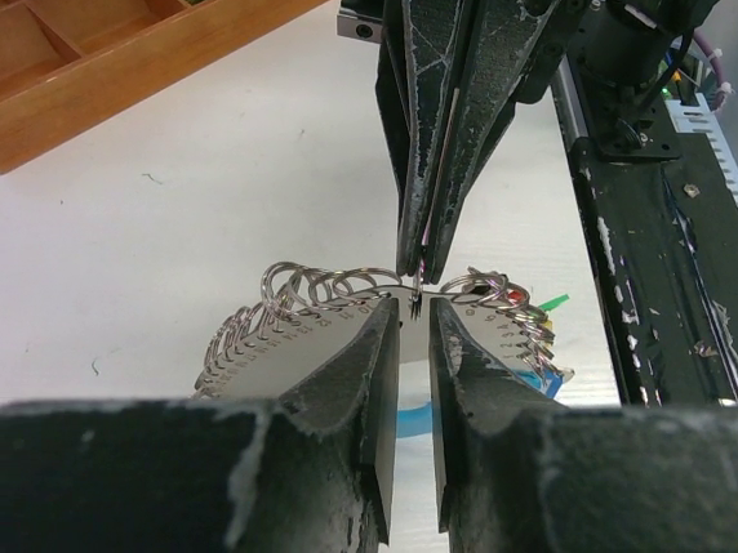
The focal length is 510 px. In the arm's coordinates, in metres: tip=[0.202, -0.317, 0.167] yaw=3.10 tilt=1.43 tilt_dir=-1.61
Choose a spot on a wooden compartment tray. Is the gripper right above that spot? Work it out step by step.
Wooden compartment tray: pixel (107, 27)
Going straight down, the gripper lands at: (406, 419)
Error right in the image ≈ -0.253 m
Error up in the image ≈ 0.310 m
Image right, in the arm's axes = (cos(yaw), sin(yaw)) = (cos(3.10), sin(3.10)) = (-0.999, 0.042)
Image up, in the arm's axes = (-sin(yaw), cos(yaw)) = (-0.042, -0.999)
Move = error right × image right + error up × image up = -0.253 × (-0.999, 0.042) + 0.310 × (-0.042, -0.999) = (0.240, -0.320) m
New position = tip + move = (0.202, -0.317) + (0.240, -0.320) = (0.442, -0.637) m
Length of the move = √(0.240² + (-0.320)²) = 0.400 m
Lined up (within 0.02 m)? 0.400 ≥ 0.02, so no
